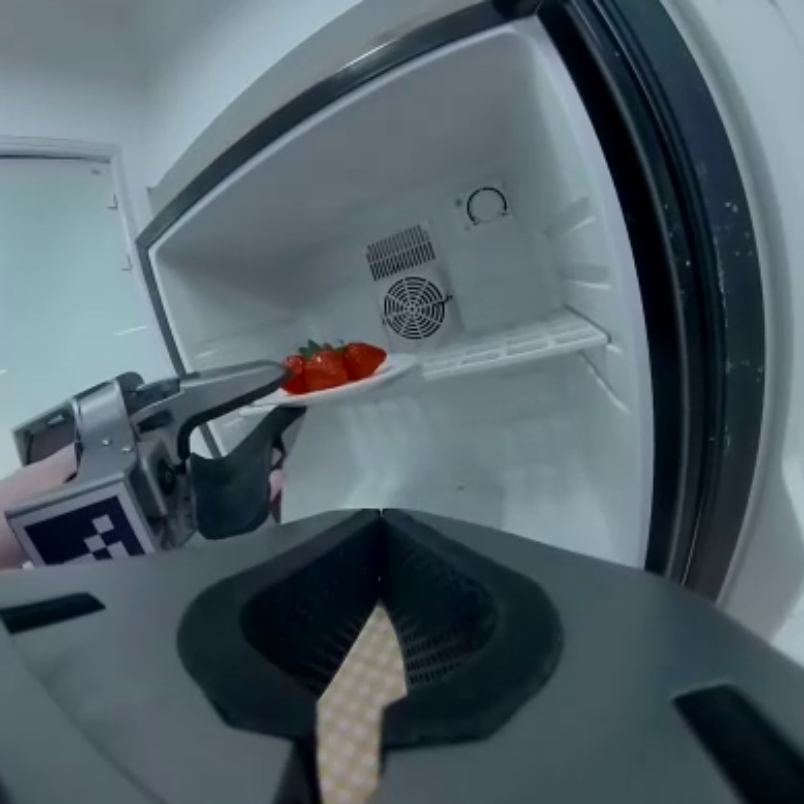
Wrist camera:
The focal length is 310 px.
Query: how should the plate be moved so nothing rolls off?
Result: keep it level and move slowly
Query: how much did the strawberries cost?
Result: can't tell the price of the strawberries from a photo.
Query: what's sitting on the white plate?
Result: some red strawberries
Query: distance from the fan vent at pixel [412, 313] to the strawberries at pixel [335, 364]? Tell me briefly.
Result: About 0.190m, straight-line.
